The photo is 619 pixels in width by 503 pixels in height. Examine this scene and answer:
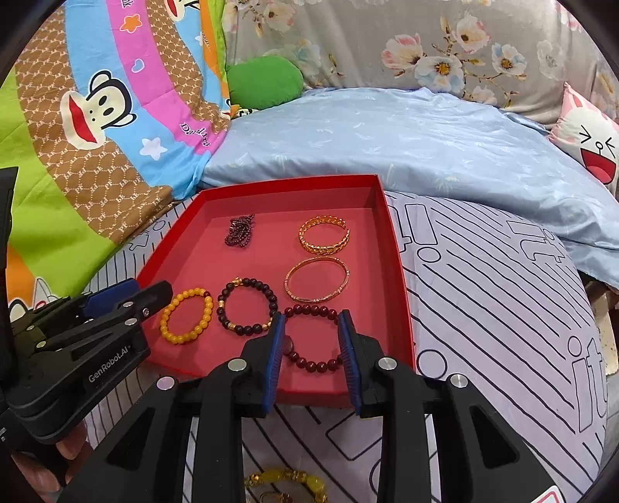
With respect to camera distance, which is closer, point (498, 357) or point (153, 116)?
point (498, 357)

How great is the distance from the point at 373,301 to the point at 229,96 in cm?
92.3

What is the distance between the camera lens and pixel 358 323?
0.612 feet

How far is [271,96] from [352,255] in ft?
2.835

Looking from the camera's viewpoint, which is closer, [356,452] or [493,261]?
[356,452]

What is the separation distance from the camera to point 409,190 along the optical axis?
31.4cm

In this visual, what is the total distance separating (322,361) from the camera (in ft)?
0.548

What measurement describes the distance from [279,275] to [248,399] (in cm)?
17.2

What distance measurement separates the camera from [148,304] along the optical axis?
122 millimetres

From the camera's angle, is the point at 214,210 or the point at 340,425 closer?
the point at 340,425

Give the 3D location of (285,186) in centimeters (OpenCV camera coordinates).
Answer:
(-3.1, -9.2, 28.7)

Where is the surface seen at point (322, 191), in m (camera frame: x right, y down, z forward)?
(0.015, -0.084, 0.286)

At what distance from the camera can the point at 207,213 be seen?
31.5cm

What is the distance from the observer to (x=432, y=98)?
0.679 metres

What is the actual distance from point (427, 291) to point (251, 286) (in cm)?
16.5

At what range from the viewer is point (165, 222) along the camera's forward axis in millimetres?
350

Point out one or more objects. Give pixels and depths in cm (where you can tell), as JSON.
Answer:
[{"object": "yellow bead bracelet", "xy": [187, 315]}, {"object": "red tray", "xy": [399, 271], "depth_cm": 16.1}, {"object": "dark red bead bracelet", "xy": [310, 341]}, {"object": "yellow-green bracelet", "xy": [286, 480]}]

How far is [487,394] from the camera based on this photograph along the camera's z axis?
0.396 feet
